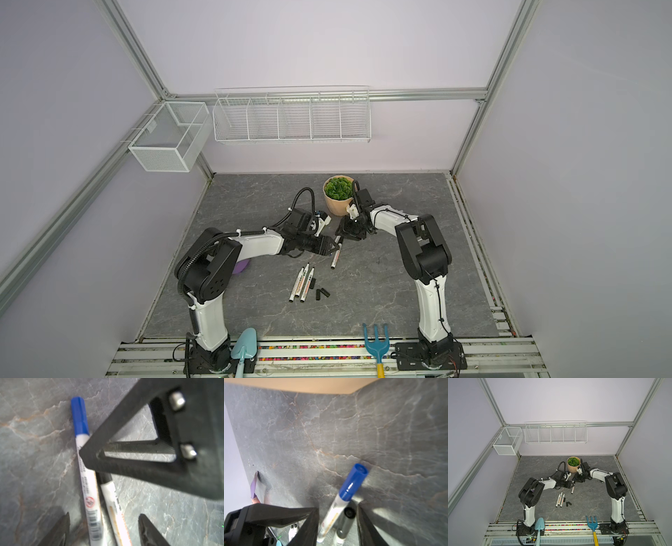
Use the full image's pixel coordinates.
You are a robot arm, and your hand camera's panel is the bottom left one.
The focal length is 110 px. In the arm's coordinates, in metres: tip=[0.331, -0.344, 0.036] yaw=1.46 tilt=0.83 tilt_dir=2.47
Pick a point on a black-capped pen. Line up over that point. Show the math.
Black-capped pen: pixel (110, 496)
Where the gripper would land: (96, 521)
Gap right in the image ≈ 0.015 m
Gap up in the image ≈ 0.019 m
Image right, in the arm's axes = (cos(yaw), sin(yaw)) = (cos(1.46), sin(1.46)) = (0.111, 0.994)
Image up, in the arm's axes = (-sin(yaw), cos(yaw)) = (-0.994, 0.111)
Move = gap right * image right + gap up * image up = 0.015 * (0.111, 0.994) + 0.019 * (-0.994, 0.111) = (-0.017, 0.017) m
New position = tip + move = (0.331, -0.344) + (-0.017, 0.017) = (0.314, -0.327) m
Length of the move = sqrt((-0.017)^2 + 0.017^2) = 0.024 m
Already lined up (within 0.02 m)? 0.024 >= 0.02, so no
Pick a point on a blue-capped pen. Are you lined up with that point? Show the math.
Blue-capped pen: pixel (89, 491)
Where the gripper would land: (96, 521)
Gap right in the image ≈ -0.007 m
Gap up in the image ≈ 0.023 m
Image right, in the arm's axes = (cos(yaw), sin(yaw)) = (cos(1.46), sin(1.46)) = (0.111, 0.994)
Image up, in the arm's axes = (-sin(yaw), cos(yaw)) = (-0.994, 0.111)
Move = gap right * image right + gap up * image up = -0.007 * (0.111, 0.994) + 0.023 * (-0.994, 0.111) = (-0.024, -0.004) m
New position = tip + move = (0.331, -0.344) + (-0.024, -0.004) = (0.307, -0.348) m
Length of the move = sqrt((-0.024)^2 + (-0.004)^2) = 0.024 m
Lined up (within 0.02 m)? 0.024 >= 0.02, so no
